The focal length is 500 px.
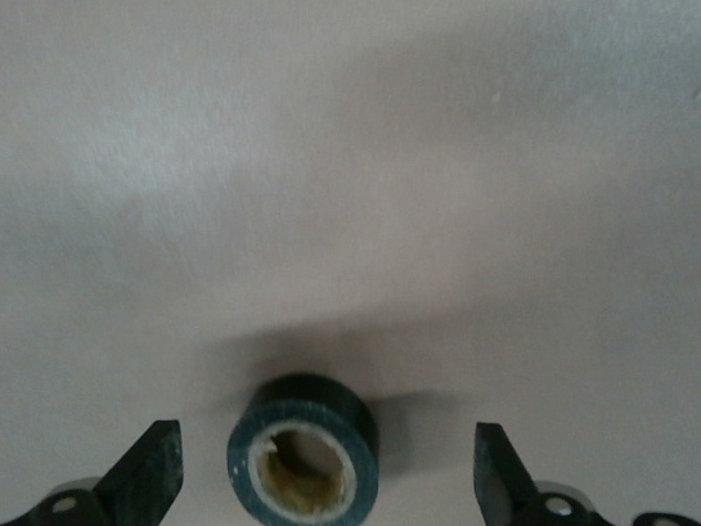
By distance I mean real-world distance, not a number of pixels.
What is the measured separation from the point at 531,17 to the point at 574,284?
7.9 centimetres

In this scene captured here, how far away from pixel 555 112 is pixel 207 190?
0.106 metres

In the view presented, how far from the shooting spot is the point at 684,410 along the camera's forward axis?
16.2 cm

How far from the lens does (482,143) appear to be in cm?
14.5

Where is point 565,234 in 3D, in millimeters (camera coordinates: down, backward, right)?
(-9, -150, 65)

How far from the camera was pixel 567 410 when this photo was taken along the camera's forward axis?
16.6cm

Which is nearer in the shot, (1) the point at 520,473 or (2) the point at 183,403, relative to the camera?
(1) the point at 520,473

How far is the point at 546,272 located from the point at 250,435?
10.6 cm

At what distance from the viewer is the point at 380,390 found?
170 mm

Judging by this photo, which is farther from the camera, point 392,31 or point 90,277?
point 90,277

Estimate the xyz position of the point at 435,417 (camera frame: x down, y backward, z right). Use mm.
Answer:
(53, -170, 29)

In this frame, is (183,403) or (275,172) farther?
(183,403)

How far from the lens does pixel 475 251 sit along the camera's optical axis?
0.154m

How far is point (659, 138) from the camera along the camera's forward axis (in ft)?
0.462

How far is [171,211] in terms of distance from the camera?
15.8 centimetres

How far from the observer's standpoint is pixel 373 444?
162mm

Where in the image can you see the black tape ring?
(302, 457)

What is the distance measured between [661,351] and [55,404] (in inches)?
8.25
